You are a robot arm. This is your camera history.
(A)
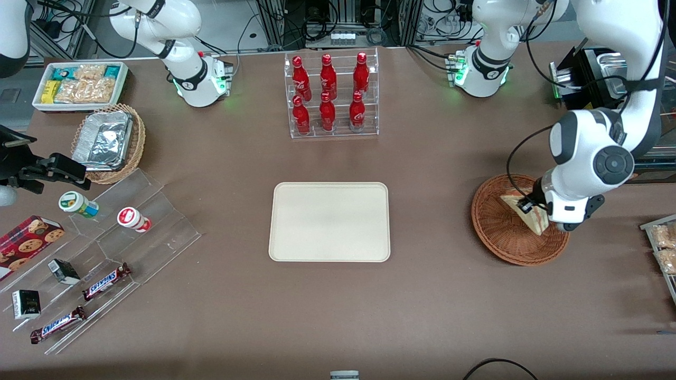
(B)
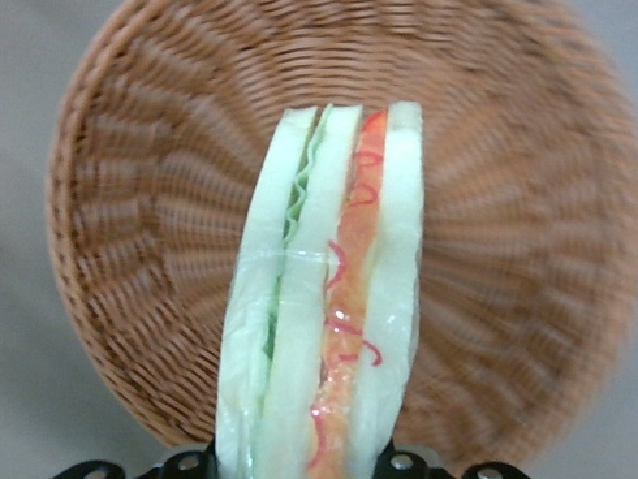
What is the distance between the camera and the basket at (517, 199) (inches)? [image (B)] 10.3 inches
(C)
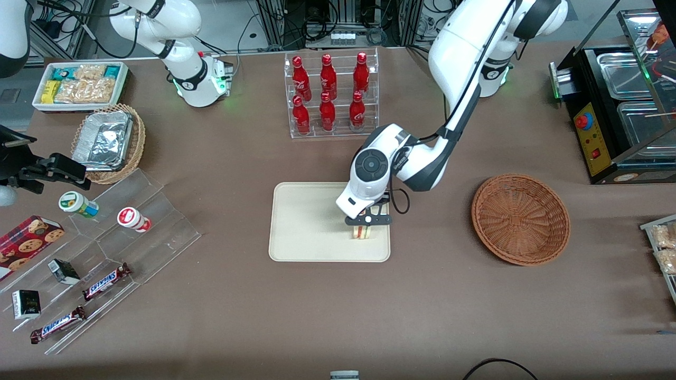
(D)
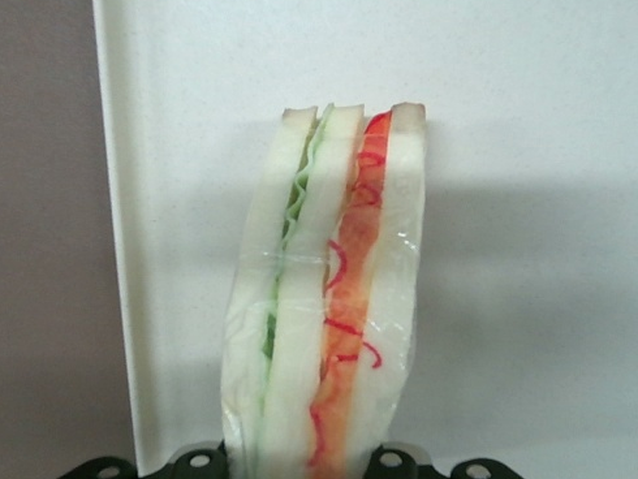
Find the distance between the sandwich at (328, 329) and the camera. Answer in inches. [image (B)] 5.0 inches
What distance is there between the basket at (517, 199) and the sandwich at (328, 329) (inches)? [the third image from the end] 6.9 inches
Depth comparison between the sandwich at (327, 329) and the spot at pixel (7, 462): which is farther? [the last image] The spot at pixel (7, 462)
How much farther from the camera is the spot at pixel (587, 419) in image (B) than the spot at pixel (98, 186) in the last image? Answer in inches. 3.1 inches
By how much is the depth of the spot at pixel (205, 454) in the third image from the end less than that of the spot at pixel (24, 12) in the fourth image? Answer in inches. 3.0 inches
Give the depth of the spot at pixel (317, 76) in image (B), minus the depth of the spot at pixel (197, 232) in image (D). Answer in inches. 2.4 inches
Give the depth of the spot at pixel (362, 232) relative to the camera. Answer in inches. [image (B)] 5.5 inches
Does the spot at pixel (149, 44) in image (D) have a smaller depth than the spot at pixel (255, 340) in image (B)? No
